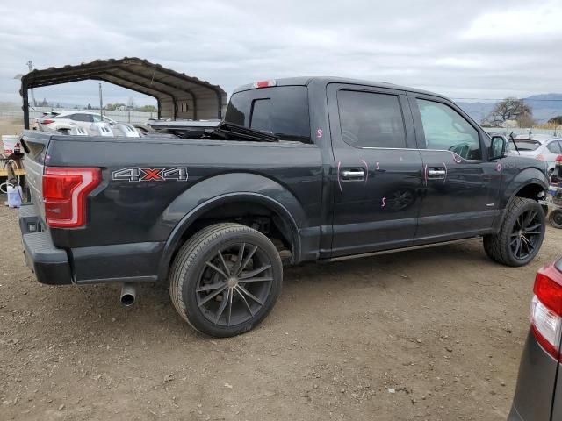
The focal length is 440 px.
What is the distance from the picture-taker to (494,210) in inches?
188

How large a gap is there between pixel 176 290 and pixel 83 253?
65cm

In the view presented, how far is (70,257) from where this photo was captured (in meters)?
2.74

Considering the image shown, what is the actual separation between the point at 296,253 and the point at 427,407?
4.77 feet

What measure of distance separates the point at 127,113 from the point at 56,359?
4038 cm

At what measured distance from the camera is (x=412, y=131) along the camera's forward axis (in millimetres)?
4152

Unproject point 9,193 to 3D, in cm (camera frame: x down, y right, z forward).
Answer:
(-26, -408, 664)

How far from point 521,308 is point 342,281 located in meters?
1.65

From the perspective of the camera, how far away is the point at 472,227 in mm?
4637

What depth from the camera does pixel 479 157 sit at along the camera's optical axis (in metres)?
4.61

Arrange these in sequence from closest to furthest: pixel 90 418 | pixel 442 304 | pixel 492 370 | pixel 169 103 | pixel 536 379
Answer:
1. pixel 536 379
2. pixel 90 418
3. pixel 492 370
4. pixel 442 304
5. pixel 169 103

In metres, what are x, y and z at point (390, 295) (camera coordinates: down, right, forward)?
(0.80, 1.03, 4.18)

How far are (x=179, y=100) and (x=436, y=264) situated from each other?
14.4m

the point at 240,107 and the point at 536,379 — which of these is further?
the point at 240,107

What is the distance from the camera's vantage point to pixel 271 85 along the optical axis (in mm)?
4078

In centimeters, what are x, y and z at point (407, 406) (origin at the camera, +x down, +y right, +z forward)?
(116, 75, 262)

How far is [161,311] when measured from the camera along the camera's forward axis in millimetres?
3674

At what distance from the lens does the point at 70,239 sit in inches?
106

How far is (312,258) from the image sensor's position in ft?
12.0

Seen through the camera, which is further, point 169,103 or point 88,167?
point 169,103

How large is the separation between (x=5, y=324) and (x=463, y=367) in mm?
3373

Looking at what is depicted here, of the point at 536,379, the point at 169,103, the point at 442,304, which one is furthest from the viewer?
the point at 169,103

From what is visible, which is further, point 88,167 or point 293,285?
point 293,285
